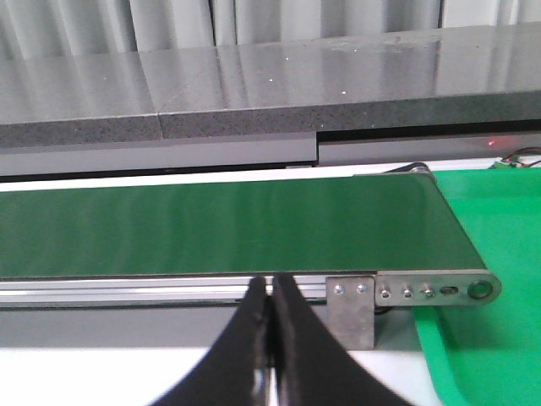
> Measure how far the green tray at pixel (482, 350) is from the gripper's fingertips. (in millimeters) A rough figure will do.
254 millimetres
